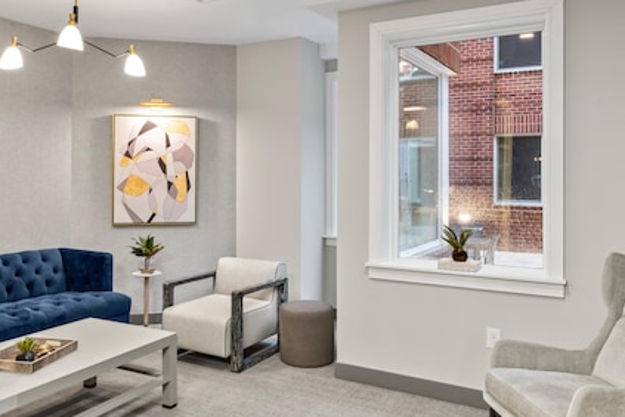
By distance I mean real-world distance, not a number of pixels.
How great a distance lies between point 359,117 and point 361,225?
2.44ft

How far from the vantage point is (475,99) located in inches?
151

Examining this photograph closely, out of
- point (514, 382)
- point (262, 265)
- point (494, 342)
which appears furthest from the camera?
point (262, 265)

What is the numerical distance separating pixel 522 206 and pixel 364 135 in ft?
3.62

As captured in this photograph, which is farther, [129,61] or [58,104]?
[58,104]

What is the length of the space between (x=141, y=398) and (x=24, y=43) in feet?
10.1

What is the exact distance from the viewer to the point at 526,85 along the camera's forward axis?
3.61 metres

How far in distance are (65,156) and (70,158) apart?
5cm

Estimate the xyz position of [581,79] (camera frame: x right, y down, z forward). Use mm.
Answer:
(1502, -730, 3242)

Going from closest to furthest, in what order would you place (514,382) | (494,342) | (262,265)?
(514,382) < (494,342) < (262,265)

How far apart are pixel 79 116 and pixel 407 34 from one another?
9.95ft

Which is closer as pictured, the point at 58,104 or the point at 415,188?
the point at 415,188

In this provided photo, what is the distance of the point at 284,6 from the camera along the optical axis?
4.21m

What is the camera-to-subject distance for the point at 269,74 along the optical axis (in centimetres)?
531

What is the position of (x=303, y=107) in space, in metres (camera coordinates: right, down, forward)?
(-0.09, -0.95, 5.23)

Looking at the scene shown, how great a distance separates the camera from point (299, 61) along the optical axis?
5.17 meters

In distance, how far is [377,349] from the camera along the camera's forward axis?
387 centimetres

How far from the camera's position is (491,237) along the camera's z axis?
12.3 ft

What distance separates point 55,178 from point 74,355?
2373mm

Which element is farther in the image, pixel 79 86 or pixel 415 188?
pixel 79 86

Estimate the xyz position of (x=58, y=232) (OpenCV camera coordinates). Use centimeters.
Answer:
(-226, 22, 485)

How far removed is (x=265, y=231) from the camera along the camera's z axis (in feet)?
17.7

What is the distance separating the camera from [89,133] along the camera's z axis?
4987 millimetres
